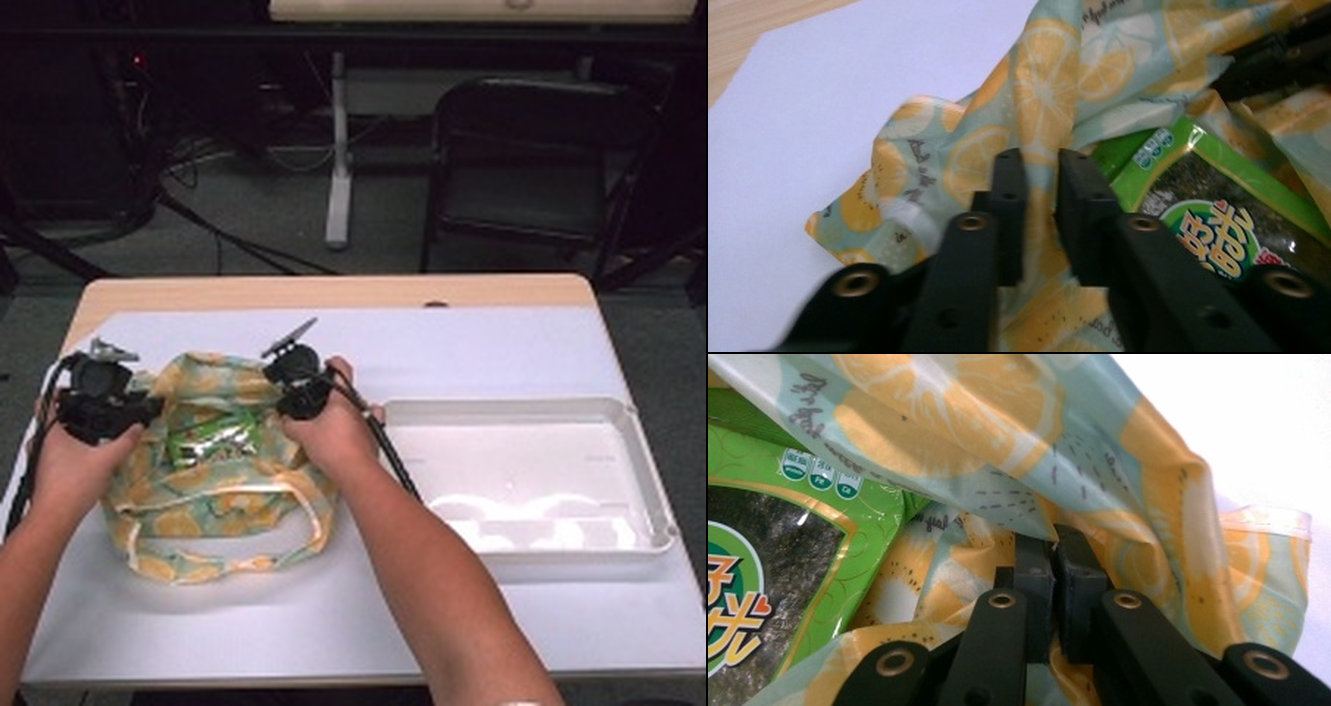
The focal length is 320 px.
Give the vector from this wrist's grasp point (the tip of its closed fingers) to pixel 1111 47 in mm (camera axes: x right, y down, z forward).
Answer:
(29, -62, 20)

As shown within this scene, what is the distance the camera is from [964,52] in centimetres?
22.8

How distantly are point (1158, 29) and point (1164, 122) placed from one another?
0.154 ft

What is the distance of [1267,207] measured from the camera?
0.519ft

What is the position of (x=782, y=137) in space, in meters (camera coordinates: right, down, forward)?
(-0.152, -0.025, 0.203)

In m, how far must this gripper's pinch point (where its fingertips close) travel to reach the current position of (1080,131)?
0.044

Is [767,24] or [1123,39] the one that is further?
[767,24]

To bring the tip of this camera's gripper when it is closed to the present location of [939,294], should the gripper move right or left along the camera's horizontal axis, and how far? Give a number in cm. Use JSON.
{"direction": "left", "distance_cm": 2.3}

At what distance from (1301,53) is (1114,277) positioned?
0.164 m

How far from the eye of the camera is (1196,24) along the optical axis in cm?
14.6

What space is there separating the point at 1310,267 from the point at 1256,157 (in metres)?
0.059

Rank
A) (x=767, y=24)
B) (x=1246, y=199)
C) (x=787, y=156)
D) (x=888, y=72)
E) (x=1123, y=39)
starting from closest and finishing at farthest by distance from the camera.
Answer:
(x=1123, y=39), (x=1246, y=199), (x=787, y=156), (x=888, y=72), (x=767, y=24)

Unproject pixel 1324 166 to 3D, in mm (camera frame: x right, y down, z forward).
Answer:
(145, -5, 150)

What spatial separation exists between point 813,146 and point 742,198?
0.048m

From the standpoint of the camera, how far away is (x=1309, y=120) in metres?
0.163

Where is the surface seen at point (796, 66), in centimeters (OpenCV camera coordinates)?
(-16.0, -7.9, 22.7)

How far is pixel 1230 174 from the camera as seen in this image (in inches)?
6.49

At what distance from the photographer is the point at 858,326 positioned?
0.051m

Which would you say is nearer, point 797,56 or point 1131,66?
point 1131,66

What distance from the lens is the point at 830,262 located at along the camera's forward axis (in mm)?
170

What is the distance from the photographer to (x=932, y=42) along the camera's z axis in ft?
0.764

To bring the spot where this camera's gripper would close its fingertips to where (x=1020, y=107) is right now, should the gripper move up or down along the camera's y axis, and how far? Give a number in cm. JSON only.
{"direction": "up", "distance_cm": 2.9}

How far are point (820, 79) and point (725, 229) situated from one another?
11.0 cm

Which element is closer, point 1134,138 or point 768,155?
point 1134,138

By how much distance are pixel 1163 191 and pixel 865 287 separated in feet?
0.476

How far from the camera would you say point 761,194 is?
0.187 meters

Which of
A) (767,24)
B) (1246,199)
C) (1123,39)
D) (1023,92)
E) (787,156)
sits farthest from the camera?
(767,24)
